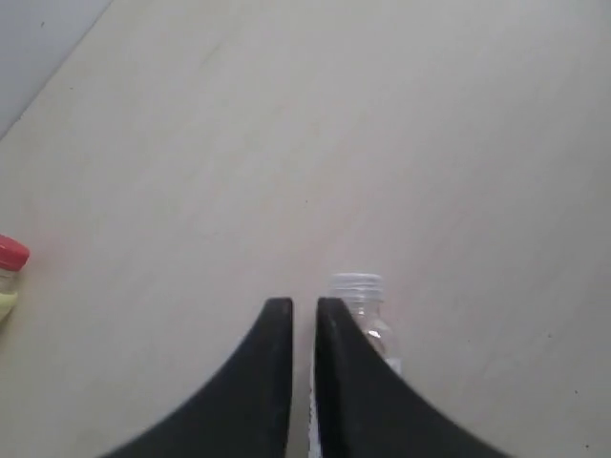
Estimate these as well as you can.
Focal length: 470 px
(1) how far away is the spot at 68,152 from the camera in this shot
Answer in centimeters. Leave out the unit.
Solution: 46.1
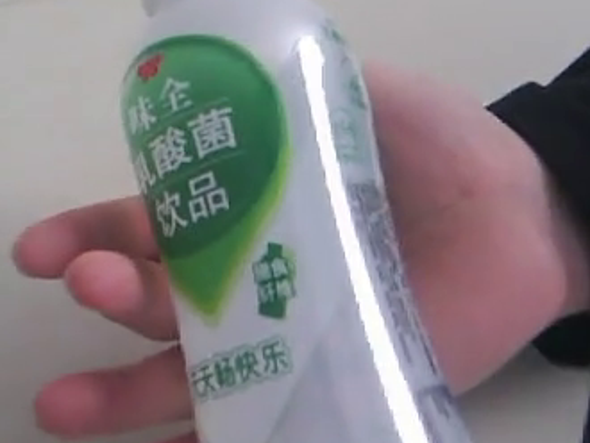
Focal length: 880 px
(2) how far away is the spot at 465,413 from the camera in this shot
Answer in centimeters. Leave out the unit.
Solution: 30.8
